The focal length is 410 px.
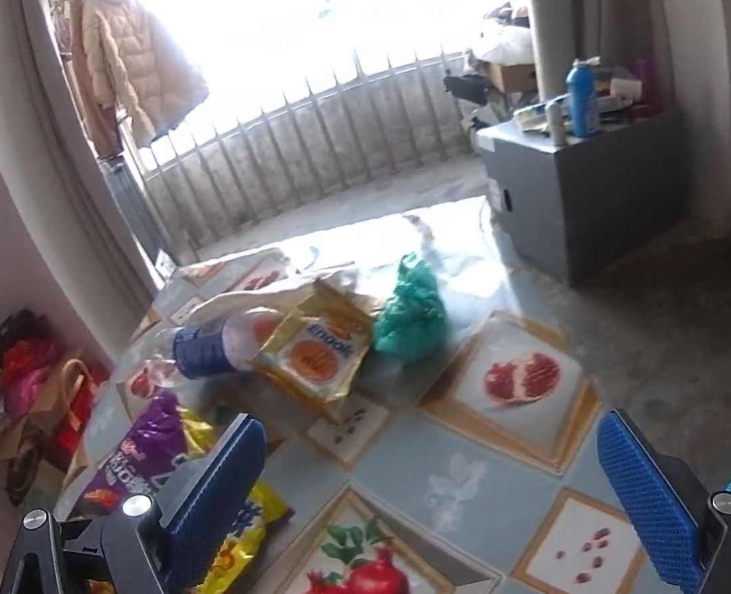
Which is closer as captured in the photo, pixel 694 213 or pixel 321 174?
pixel 694 213

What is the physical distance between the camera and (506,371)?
30.7 centimetres

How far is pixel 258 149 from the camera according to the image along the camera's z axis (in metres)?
2.24

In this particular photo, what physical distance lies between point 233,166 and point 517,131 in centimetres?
177.6

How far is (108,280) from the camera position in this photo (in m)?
1.30

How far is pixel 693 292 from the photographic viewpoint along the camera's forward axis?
2.698 ft

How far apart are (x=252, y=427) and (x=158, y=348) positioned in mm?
528

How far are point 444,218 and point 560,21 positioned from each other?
39.30 inches

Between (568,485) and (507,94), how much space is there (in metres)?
1.62

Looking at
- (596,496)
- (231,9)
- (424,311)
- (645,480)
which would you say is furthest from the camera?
(231,9)

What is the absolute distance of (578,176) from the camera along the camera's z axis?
0.86 metres

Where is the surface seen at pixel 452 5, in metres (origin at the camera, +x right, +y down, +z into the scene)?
(0.393, -1.562, 1.770)

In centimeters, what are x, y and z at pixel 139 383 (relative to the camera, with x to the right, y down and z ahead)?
(-31.4, 11.3, 49.7)

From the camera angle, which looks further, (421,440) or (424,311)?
(424,311)

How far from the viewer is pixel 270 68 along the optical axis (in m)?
1.98

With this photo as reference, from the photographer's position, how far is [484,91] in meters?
1.57

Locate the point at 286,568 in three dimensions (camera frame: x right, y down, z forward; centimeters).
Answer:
(-6.1, 18.3, 23.5)

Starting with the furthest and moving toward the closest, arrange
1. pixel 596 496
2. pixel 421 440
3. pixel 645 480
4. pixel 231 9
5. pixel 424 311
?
pixel 231 9
pixel 424 311
pixel 421 440
pixel 596 496
pixel 645 480

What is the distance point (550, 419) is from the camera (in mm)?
258

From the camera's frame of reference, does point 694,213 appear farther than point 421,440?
Yes

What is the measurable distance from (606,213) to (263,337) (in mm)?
952

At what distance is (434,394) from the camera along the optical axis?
31.5cm

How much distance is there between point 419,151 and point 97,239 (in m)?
1.73
